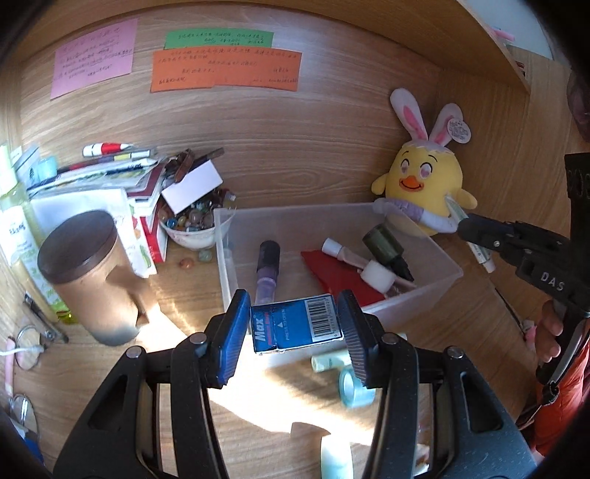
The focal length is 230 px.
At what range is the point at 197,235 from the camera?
25.5 centimetres

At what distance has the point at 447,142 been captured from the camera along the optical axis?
326 millimetres

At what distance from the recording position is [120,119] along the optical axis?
211mm

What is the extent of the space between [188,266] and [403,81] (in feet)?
1.591

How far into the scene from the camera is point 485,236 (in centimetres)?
13.1

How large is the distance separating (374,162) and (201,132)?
1.068 ft

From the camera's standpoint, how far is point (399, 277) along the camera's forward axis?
269mm

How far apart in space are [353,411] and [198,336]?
0.172 m

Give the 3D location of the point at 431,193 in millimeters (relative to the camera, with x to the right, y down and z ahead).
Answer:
(227, -74, 320)

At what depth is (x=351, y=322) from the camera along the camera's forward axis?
86mm

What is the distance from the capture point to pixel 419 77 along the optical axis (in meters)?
0.315

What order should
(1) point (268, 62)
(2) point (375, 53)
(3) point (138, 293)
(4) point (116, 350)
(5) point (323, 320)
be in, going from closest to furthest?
(5) point (323, 320), (3) point (138, 293), (4) point (116, 350), (1) point (268, 62), (2) point (375, 53)

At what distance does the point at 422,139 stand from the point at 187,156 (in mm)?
400

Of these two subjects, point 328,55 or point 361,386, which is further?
point 328,55

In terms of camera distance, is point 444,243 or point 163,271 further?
point 444,243

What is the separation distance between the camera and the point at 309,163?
14.72 inches

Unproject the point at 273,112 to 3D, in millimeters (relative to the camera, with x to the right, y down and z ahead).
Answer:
(-31, -187, 298)
